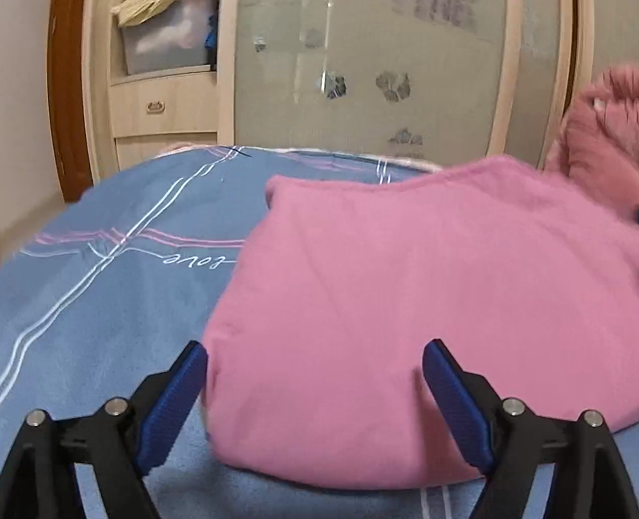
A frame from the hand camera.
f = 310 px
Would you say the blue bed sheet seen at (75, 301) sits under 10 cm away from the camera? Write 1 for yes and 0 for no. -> 0
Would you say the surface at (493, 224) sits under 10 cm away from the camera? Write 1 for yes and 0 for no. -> 0
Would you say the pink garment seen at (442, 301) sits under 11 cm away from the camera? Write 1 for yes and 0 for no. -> 0
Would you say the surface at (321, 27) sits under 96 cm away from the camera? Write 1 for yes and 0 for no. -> 1
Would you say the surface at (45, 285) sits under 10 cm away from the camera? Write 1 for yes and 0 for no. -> 0
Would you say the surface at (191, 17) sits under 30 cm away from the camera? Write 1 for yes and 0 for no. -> 0
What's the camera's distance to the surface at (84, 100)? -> approx. 70.1 cm
